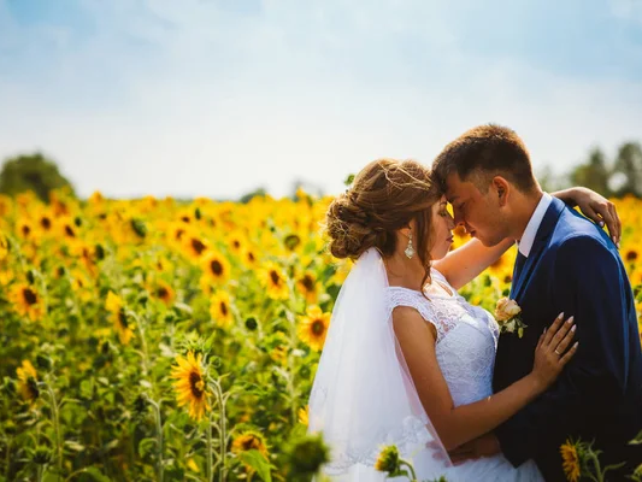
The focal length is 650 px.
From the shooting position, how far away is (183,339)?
9.00 ft

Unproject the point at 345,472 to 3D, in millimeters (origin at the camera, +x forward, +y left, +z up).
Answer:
(2424, -89, -861)

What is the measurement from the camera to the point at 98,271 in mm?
5094

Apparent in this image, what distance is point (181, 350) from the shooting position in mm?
2737

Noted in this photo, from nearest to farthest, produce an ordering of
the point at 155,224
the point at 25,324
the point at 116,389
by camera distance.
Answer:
the point at 116,389, the point at 25,324, the point at 155,224

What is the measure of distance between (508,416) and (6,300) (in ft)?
13.6

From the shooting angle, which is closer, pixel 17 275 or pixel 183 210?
pixel 17 275

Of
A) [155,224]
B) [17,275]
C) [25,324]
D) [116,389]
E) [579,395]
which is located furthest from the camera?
[155,224]

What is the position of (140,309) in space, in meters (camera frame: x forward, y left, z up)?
(3.65, 1.02, -0.38)

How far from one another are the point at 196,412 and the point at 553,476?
142 centimetres

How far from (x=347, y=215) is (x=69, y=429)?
1.96m

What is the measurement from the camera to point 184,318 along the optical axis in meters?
4.37

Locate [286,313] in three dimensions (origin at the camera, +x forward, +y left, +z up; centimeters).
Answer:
(382, 21, -43)

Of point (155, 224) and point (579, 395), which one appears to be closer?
point (579, 395)

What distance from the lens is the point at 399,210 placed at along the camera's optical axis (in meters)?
2.60

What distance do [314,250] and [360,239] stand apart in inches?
95.1

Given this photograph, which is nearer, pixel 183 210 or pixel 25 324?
pixel 25 324

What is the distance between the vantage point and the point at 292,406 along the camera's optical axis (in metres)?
3.40

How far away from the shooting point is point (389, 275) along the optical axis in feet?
8.89

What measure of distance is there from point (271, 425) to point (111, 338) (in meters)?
1.17

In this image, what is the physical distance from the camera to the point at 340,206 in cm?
273

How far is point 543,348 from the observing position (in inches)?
91.7

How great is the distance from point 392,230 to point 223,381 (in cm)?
134
